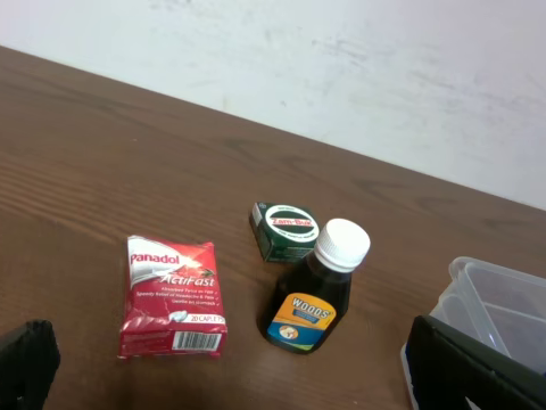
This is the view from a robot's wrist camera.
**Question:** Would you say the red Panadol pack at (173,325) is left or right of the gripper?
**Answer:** Left.

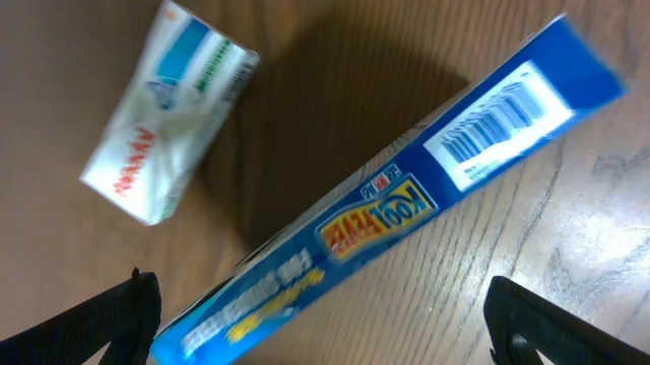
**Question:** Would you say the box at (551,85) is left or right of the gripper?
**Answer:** Right.

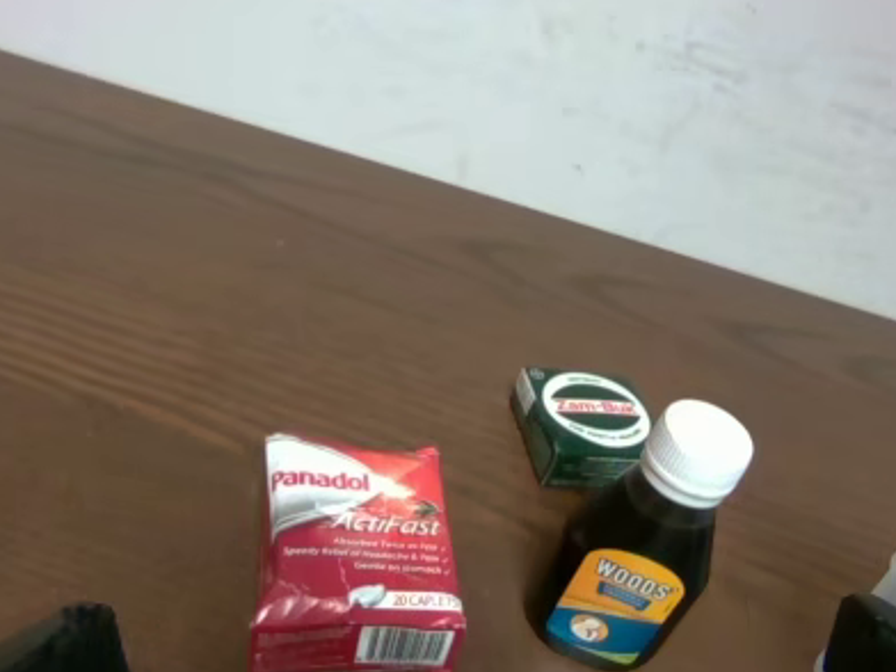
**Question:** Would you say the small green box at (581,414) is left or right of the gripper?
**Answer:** Right.

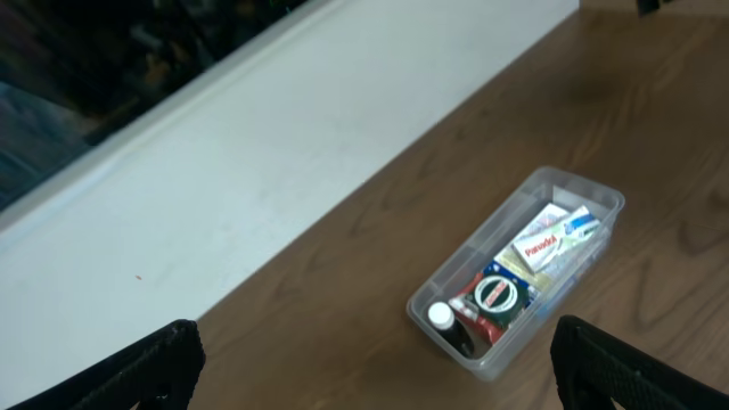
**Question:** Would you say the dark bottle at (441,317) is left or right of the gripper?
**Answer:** Right.

